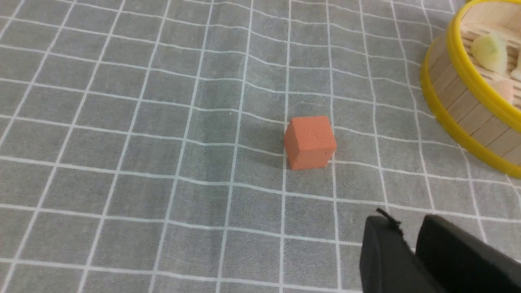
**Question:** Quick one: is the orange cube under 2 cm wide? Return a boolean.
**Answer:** false

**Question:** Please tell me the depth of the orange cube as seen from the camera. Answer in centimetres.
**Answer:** 31.8 cm

